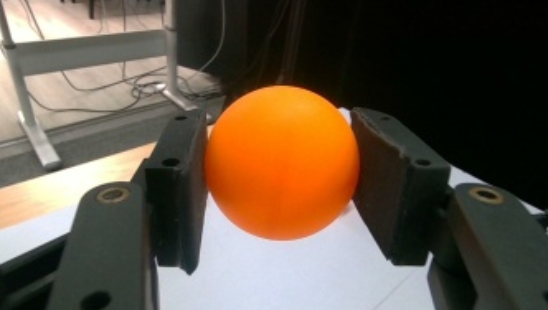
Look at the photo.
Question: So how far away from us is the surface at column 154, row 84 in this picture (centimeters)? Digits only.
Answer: 223.1

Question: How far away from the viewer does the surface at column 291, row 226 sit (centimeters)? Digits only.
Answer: 10.0

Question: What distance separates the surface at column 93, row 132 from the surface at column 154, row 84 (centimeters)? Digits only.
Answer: 62.0

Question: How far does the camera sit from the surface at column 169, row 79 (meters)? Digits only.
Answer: 2.055

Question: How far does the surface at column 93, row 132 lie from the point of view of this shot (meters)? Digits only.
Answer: 1.725

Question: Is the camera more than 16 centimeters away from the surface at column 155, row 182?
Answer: nope

